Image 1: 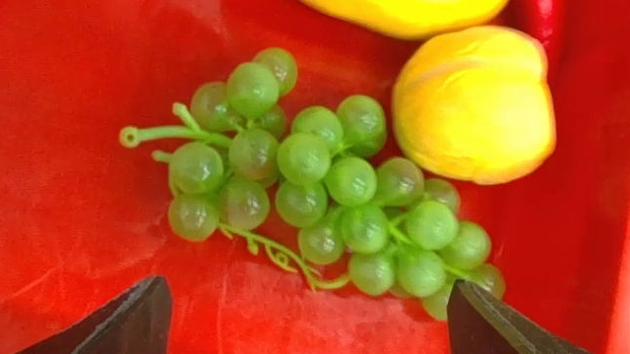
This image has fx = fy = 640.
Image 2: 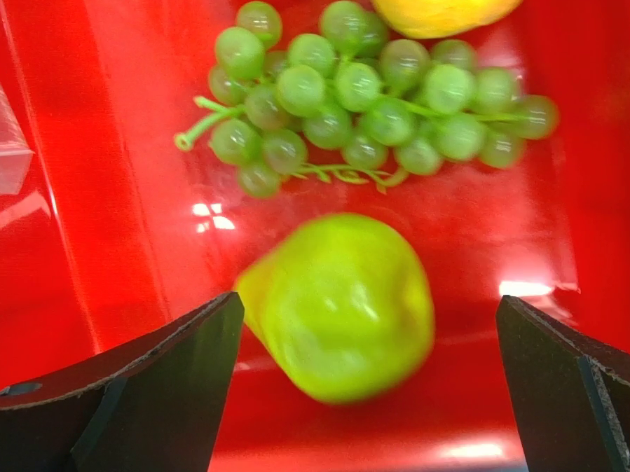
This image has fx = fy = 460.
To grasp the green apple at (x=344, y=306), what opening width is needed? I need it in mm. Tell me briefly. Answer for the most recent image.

Side to side, the width of the green apple at (x=344, y=306) is about 68 millimetres.

